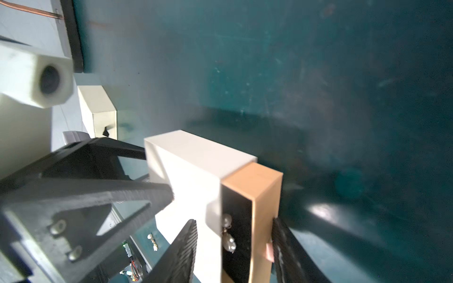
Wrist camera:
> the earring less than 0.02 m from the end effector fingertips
yep
